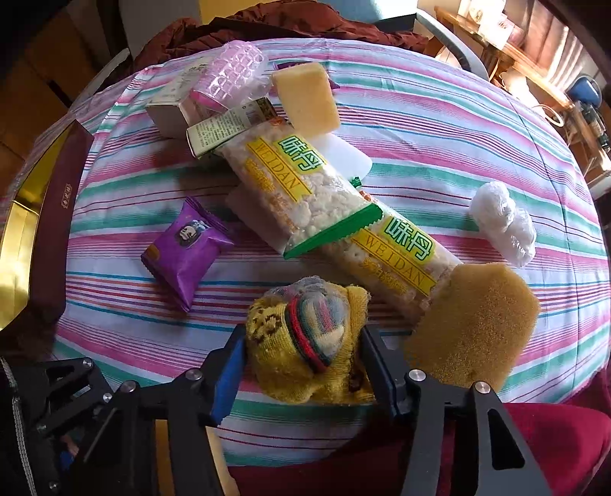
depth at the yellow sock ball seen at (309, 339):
9.5cm
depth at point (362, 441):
12.2cm
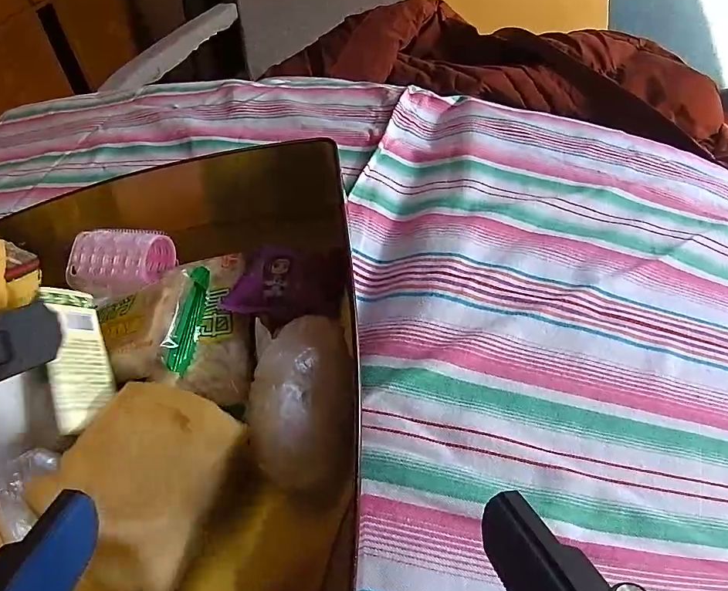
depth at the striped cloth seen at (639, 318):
23.8cm
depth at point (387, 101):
40.2cm
